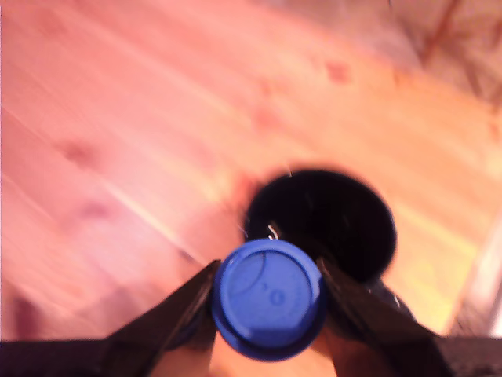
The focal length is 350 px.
Looking at the picture, what's the actual width of the coffee capsule?
(1) 22 millimeters
(2) 35 millimeters
Answer: 2
When you look at this photo, can you tell me which of the two, the coffee capsule or the round black well, is positioned farther away from the camera that took it?
(1) the coffee capsule
(2) the round black well
Answer: 2
